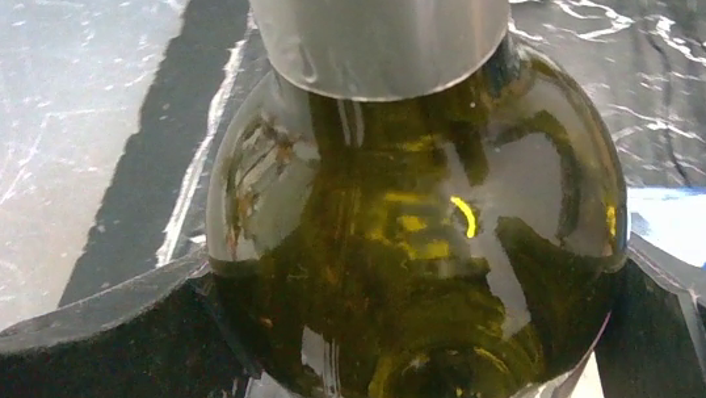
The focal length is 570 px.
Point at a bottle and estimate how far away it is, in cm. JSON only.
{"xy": [416, 222], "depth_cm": 7.8}
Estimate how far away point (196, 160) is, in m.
0.372
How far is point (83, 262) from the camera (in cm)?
34.3
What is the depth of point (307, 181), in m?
0.080
